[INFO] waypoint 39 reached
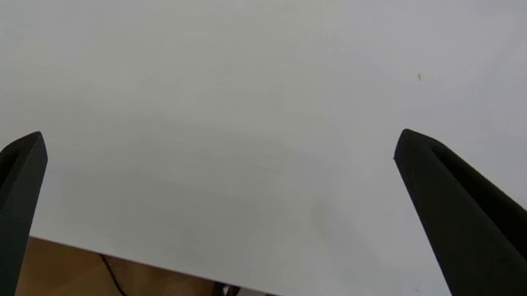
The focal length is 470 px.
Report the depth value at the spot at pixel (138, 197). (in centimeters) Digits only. 30.2
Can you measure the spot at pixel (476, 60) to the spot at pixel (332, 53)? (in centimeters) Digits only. 8.7
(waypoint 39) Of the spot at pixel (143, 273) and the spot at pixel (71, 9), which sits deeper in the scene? spot at pixel (143, 273)
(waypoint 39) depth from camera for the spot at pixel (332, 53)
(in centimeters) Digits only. 29.7
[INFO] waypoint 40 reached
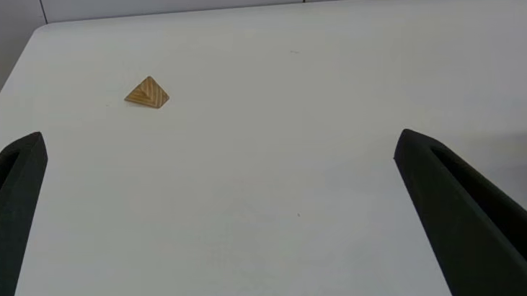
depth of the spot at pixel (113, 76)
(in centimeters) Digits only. 56.3
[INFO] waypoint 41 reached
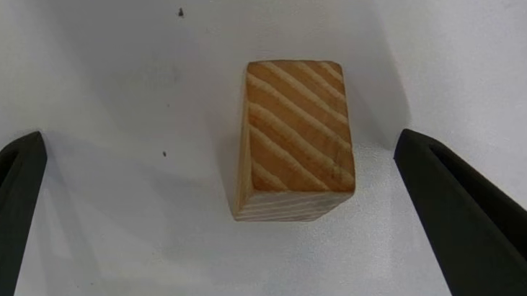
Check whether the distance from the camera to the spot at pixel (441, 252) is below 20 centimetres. Yes.
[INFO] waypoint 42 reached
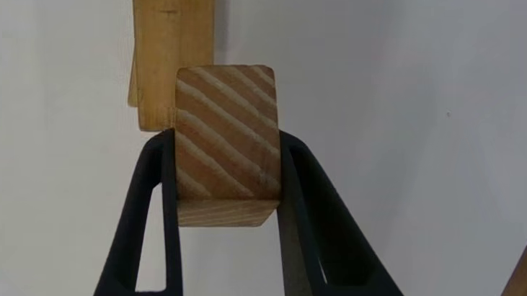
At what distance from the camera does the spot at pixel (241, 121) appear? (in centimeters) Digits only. 11.2
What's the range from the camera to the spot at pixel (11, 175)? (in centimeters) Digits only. 23.4
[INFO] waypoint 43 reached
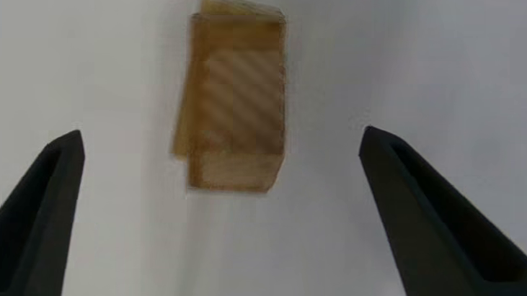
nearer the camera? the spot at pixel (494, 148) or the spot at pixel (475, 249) spot at pixel (475, 249)
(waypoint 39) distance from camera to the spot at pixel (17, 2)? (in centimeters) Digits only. 27.2
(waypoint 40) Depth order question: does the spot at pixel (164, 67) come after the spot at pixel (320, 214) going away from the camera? Yes.
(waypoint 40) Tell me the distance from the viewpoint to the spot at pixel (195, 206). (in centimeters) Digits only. 39.7
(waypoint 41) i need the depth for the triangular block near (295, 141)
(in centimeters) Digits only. 11.4
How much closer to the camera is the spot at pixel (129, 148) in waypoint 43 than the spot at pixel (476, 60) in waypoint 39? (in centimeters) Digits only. 10.5
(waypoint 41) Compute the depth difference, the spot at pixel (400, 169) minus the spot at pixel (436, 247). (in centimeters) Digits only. 2.9
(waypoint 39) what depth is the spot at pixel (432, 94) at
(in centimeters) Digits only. 30.8
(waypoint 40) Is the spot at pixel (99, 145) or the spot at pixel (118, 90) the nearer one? spot at pixel (99, 145)
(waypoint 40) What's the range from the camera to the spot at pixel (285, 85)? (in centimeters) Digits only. 55.3
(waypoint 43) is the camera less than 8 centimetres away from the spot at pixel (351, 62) No.
